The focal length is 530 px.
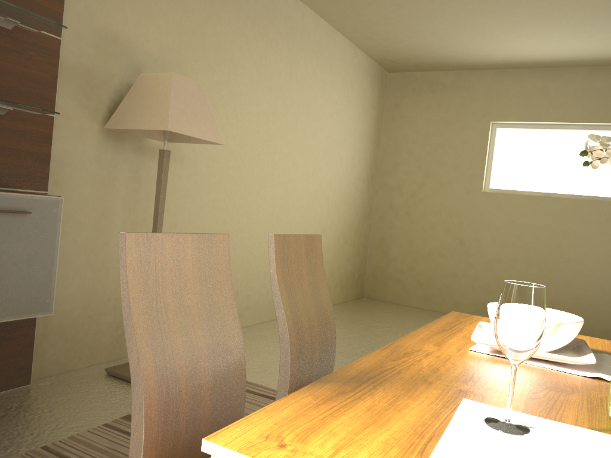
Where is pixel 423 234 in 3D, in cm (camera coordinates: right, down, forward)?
(149, 7, 670)

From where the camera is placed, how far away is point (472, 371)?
1.16 metres

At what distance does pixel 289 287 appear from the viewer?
5.40 feet

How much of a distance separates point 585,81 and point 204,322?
5979 millimetres

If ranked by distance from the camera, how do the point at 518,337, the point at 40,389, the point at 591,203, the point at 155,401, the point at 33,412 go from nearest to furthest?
the point at 518,337 → the point at 155,401 → the point at 33,412 → the point at 40,389 → the point at 591,203

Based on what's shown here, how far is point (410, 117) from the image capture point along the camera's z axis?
268 inches

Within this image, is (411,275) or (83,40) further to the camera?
(411,275)

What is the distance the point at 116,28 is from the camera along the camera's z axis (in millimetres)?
3120

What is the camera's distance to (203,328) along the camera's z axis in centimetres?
125

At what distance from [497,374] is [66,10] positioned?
2807 mm

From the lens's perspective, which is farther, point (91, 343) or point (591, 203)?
point (591, 203)

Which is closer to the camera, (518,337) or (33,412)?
(518,337)

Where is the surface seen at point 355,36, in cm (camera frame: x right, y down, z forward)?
(53, -207, 568)

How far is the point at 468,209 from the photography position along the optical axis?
644cm

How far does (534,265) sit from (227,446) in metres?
6.04

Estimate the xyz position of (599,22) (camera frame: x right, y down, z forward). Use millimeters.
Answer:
(2577, -1804, 4631)

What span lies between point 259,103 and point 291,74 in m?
0.59

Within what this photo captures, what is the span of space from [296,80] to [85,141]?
243 cm

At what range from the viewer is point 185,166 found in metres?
3.78

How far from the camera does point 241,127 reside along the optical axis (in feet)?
14.1

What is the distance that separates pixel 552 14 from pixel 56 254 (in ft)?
14.3

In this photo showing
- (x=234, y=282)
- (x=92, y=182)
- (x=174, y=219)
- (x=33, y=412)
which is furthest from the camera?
(x=234, y=282)

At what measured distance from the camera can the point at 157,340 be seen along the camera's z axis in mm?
1116
